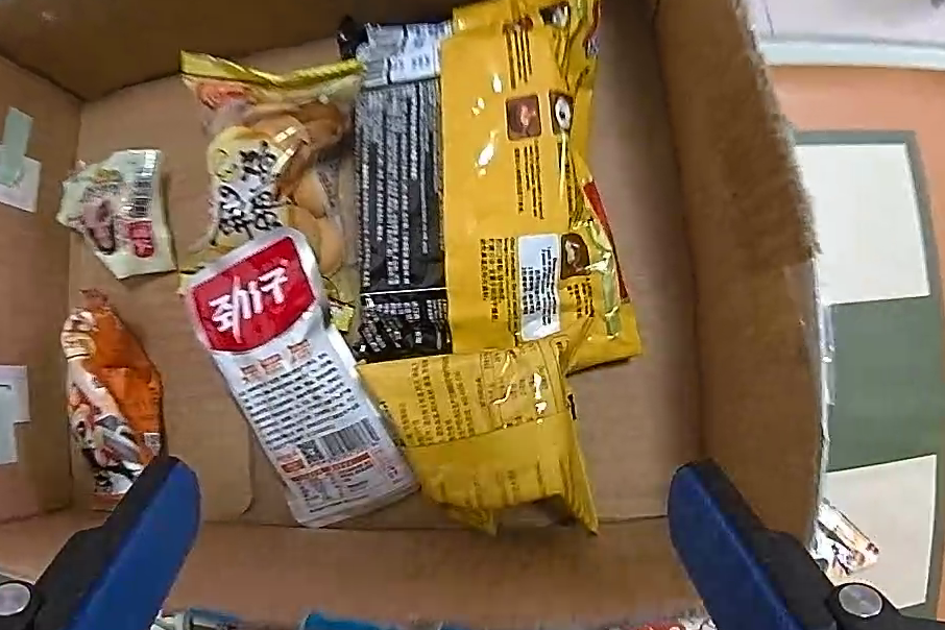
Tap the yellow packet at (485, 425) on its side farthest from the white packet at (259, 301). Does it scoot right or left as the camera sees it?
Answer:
Left
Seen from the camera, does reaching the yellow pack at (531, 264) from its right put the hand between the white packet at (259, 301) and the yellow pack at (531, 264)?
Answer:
No
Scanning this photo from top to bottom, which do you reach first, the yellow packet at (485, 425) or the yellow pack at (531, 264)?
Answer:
The yellow pack
